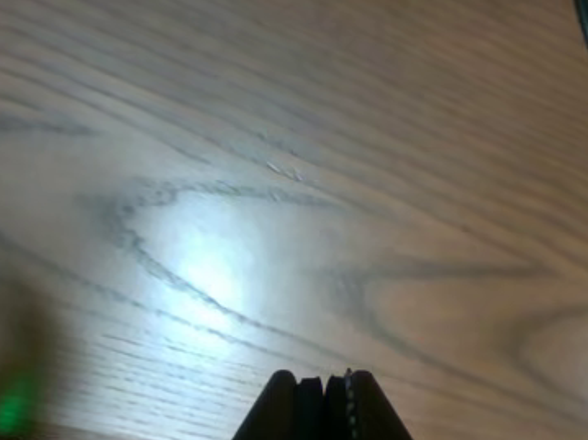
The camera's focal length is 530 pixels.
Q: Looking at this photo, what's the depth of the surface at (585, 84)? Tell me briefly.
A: Looks like 215 mm.
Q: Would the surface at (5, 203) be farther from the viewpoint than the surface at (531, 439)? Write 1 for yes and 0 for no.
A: 0
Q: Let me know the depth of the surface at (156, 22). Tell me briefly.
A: Close to 196 mm.
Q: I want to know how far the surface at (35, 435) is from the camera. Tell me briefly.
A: Depth: 288 mm.
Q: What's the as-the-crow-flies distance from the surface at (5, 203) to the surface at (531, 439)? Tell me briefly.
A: About 309 mm, straight-line.
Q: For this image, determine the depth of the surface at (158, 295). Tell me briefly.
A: Estimated at 251 mm.
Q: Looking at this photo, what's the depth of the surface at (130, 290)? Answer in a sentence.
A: Its depth is about 249 mm.
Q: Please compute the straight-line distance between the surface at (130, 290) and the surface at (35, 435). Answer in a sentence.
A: That's roughly 109 mm.
